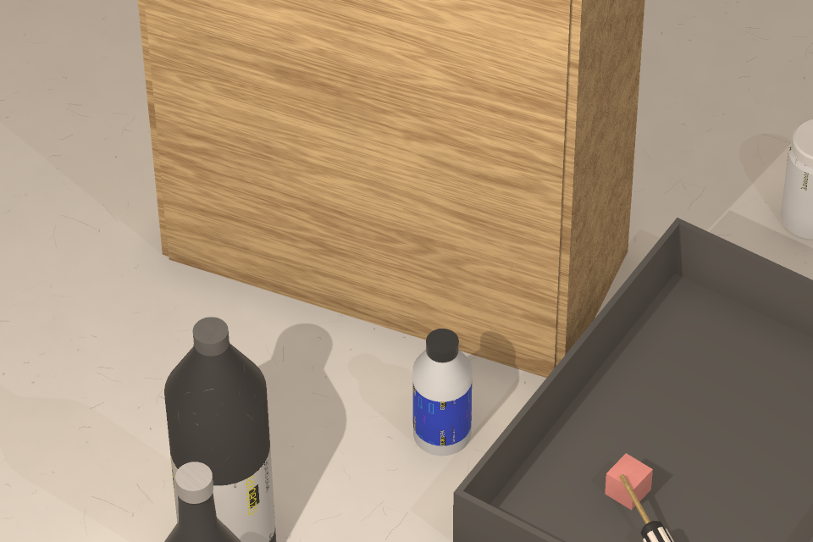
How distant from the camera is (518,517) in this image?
290.1cm

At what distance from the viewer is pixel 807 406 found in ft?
9.799

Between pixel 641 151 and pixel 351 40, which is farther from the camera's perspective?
pixel 641 151

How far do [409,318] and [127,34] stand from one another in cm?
51.5

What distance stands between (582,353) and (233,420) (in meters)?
0.421

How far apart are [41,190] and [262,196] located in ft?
0.991

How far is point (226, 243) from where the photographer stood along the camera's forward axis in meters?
3.065

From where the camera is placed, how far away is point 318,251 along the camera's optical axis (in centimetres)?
301.8

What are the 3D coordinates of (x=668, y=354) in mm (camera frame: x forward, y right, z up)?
(3031, 252, -80)

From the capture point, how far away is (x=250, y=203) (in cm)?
300.6

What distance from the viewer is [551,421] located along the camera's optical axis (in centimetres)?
296.4

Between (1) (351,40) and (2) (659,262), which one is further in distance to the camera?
(2) (659,262)

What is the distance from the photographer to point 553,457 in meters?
2.948

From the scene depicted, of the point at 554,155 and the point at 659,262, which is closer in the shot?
the point at 554,155

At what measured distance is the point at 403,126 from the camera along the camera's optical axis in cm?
283.9

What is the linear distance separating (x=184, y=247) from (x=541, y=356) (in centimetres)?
37.6

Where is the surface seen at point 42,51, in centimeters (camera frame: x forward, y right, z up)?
(331.7, -38.3, 23.1)
